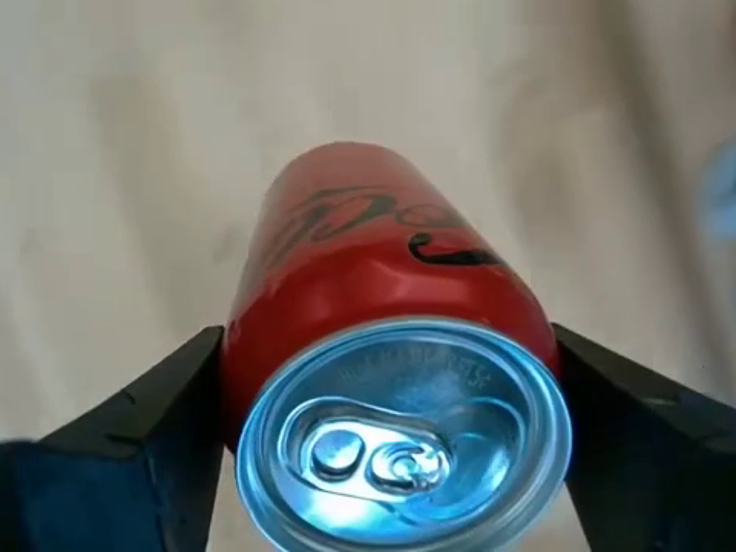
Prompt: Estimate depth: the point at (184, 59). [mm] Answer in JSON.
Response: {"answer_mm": 301}

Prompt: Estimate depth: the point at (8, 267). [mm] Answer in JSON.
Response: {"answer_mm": 295}

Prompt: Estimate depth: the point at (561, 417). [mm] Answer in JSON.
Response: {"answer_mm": 81}

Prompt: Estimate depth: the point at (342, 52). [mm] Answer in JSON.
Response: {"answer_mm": 313}

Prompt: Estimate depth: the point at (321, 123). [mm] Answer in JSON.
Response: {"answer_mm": 314}

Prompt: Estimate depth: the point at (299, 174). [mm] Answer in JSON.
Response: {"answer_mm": 147}

